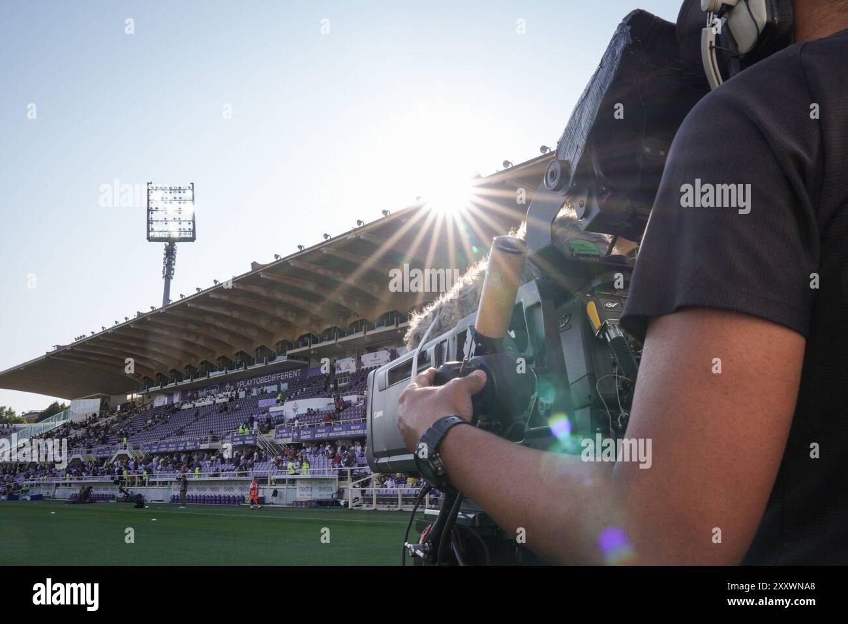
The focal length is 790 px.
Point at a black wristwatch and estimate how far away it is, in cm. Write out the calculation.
Location: (432, 451)
Endpoints: (426, 482), (444, 416)
Span in the image = sqrt((444 - 426)^2 + (482 - 416)^2) = 68 px
Actual span ≈ 6.1 cm
Depth = focal length * actual span / span in the image = 790 * 6.1 / 68 = 70.9 cm
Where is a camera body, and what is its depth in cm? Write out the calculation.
Location: (525, 371)
Endpoints: (367, 432), (619, 315)
Span in the image = sqrt((619 - 367)^2 + (432 - 315)^2) = 278 px
Actual span ≈ 34.0 cm
Depth = focal length * actual span / span in the image = 790 * 34.0 / 278 = 96.6 cm
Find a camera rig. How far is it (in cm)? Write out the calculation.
Location: (567, 294)
Endpoints: (435, 562), (672, 27)
Span in the image = sqrt((672 - 435)^2 + (562 - 27)^2) = 585 px
Actual span ≈ 69.3 cm
Depth = focal length * actual span / span in the image = 790 * 69.3 / 585 = 93.6 cm
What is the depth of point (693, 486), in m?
0.53
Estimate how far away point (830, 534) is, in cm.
55.4
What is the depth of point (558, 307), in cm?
102.4
